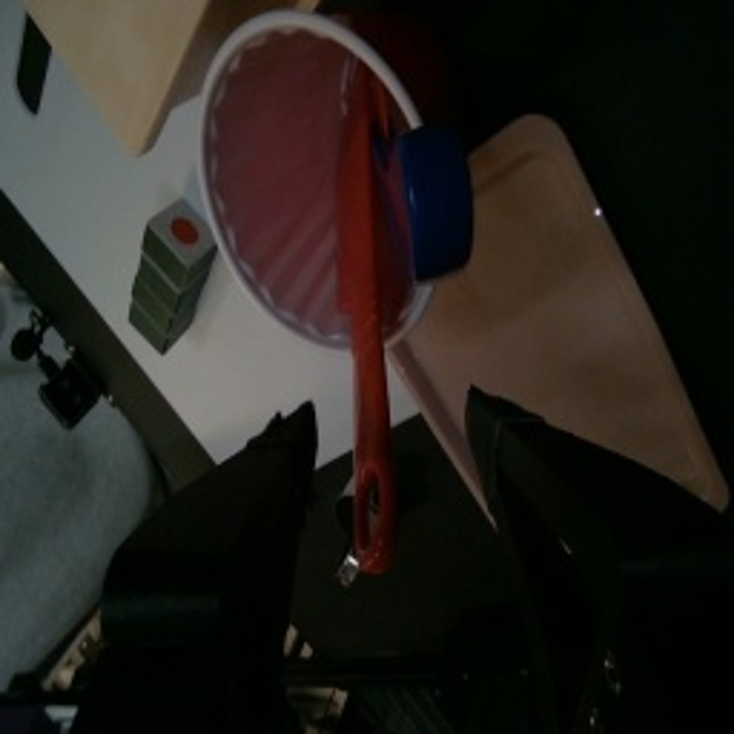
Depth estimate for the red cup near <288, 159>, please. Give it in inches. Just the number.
9
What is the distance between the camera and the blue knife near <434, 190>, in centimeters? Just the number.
10
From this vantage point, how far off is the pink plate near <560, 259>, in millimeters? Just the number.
251
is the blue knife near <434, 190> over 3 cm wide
no
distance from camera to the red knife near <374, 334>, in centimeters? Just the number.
16
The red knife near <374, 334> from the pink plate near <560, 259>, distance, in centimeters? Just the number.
15
